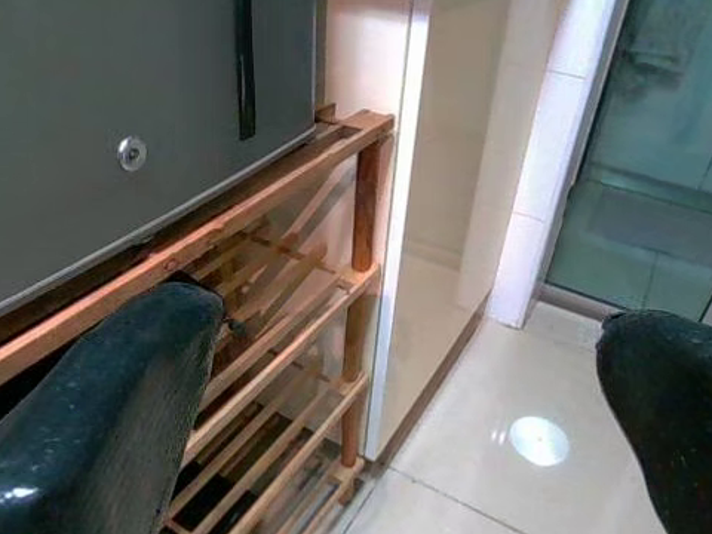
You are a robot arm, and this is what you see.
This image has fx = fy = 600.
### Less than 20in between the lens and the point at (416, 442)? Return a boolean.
false

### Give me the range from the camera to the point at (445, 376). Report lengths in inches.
41.5in

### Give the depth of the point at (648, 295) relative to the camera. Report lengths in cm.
131.5cm

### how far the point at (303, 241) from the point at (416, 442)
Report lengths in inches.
18.1in

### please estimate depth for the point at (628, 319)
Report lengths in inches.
3.7in

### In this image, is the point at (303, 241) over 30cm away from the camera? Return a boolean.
true

